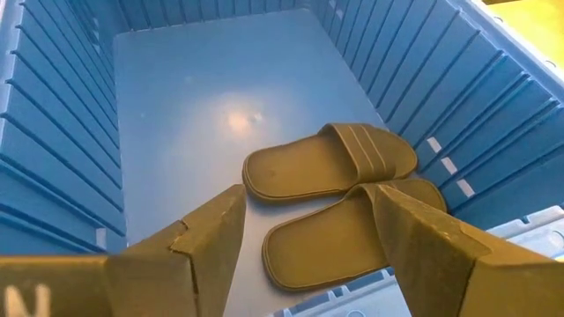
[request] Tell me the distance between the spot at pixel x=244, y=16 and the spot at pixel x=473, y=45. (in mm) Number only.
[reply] 433
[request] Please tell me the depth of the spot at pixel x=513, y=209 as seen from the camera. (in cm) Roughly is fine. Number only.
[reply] 27
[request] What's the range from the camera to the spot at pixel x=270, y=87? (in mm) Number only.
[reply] 477
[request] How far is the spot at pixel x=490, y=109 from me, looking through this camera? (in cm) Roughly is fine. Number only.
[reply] 28
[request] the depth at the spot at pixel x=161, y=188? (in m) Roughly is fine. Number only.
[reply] 0.37
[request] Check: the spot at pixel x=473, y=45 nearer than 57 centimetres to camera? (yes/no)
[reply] Yes.
